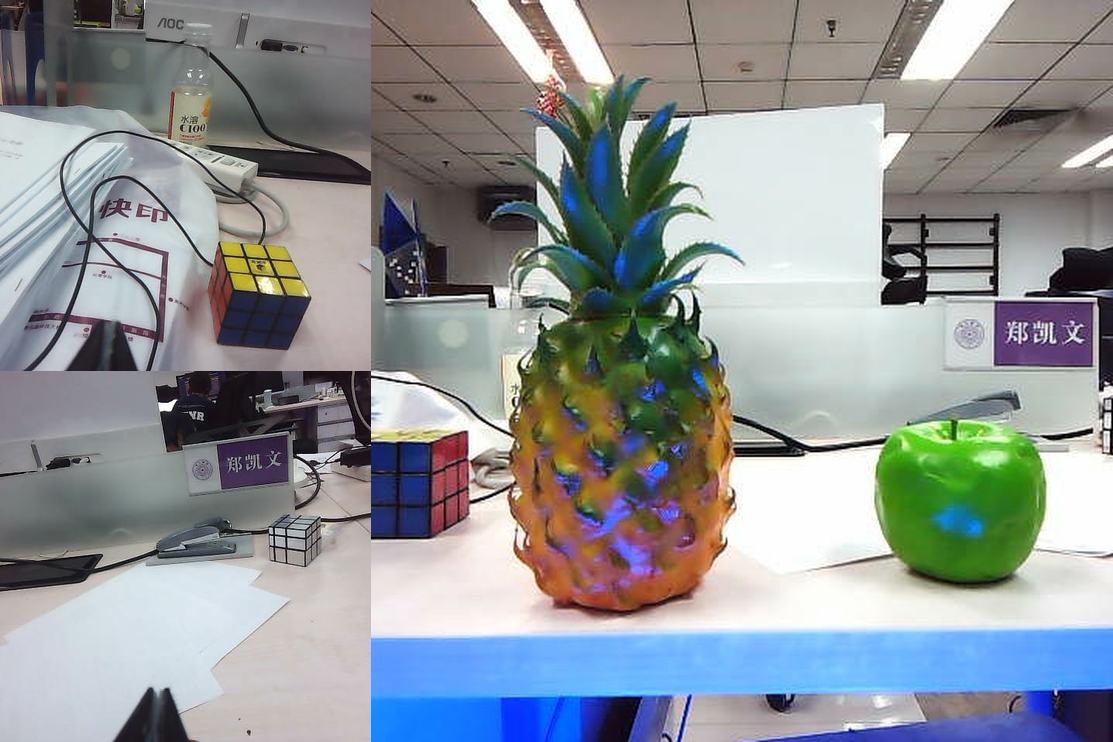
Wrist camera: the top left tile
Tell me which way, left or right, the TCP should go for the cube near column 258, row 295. Right, I think.
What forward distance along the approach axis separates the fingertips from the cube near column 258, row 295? 11.7 centimeters forward.
